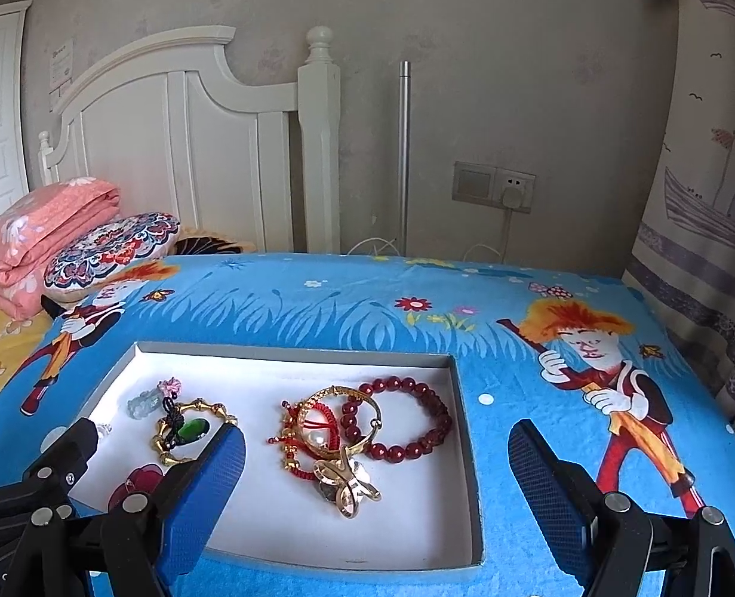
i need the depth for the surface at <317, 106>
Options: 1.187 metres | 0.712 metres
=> 0.712 metres
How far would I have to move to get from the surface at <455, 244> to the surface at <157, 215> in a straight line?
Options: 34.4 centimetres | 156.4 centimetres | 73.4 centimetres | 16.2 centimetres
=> 73.4 centimetres
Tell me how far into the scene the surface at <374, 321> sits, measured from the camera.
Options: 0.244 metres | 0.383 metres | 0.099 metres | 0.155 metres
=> 0.383 metres
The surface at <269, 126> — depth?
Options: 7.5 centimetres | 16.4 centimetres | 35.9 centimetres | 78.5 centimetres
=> 78.5 centimetres
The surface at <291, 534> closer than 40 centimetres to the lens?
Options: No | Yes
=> Yes
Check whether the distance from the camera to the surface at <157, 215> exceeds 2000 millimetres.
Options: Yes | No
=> No
